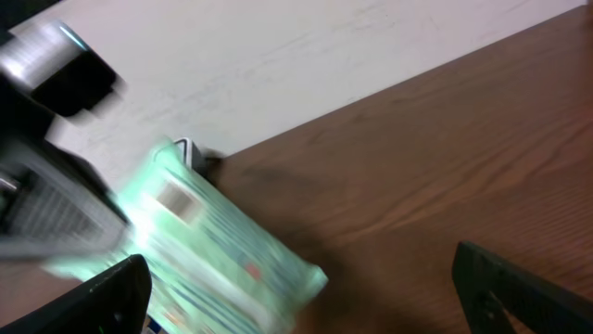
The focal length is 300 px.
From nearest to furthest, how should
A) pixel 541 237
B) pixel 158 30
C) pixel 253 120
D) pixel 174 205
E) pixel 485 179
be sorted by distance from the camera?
pixel 174 205 < pixel 541 237 < pixel 485 179 < pixel 158 30 < pixel 253 120

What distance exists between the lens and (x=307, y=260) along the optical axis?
0.32m

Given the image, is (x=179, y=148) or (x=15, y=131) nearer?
(x=15, y=131)

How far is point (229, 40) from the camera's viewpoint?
0.52 m

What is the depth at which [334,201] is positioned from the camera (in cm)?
37.6

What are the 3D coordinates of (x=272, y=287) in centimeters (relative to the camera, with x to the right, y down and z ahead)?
(-1.1, 6.1, 15.1)

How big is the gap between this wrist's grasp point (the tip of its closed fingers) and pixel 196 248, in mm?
65

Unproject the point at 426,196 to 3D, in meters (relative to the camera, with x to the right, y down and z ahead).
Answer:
(0.142, 0.032, 0.320)

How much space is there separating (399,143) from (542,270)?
0.23 m

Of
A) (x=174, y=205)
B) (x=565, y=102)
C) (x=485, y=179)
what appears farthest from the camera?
(x=565, y=102)

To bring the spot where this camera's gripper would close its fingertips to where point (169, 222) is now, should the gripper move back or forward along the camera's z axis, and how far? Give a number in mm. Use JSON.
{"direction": "forward", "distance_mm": 47}

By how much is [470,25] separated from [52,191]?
2.078 ft

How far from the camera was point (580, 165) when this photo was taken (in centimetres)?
27.2

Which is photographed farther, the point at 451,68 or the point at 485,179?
the point at 451,68

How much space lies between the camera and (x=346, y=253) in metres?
0.30

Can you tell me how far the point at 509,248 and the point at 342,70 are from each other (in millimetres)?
408

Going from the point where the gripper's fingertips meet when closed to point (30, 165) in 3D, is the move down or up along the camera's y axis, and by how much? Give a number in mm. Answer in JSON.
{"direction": "up", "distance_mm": 35}

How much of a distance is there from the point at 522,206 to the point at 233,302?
26.1 cm

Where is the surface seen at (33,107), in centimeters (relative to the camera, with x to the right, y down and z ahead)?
(-14.4, -3.2, 16.5)

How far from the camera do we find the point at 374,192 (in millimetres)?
359

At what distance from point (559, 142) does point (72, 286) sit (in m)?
0.68

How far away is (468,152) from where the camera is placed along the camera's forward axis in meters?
0.35

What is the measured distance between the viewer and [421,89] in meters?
0.52

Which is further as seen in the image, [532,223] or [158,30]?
[158,30]

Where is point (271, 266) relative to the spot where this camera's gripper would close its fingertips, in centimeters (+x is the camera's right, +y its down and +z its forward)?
(-1.1, 1.7, 6.0)

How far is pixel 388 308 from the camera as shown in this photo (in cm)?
24.2
